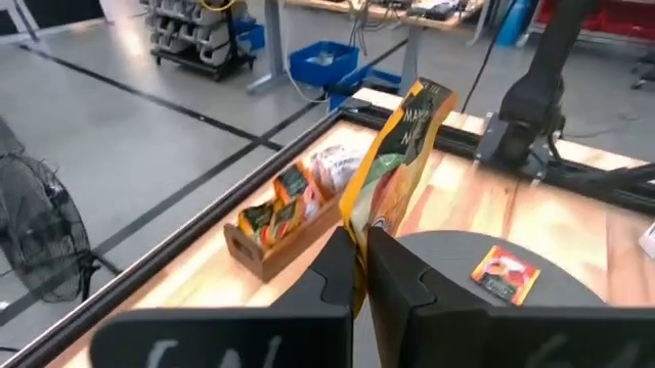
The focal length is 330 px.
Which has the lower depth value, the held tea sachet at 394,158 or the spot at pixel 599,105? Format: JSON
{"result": "held tea sachet at 394,158"}
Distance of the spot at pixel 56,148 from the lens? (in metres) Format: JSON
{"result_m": 2.13}
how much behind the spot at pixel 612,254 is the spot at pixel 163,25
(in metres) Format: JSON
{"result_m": 2.50}
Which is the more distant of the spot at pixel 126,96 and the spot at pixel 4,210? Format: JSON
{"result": "spot at pixel 126,96"}
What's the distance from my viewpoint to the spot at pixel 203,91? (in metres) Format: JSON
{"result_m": 2.82}
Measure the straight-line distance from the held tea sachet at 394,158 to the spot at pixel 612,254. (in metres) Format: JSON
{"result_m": 0.55}
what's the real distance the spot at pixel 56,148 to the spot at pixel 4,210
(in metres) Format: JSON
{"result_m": 1.22}
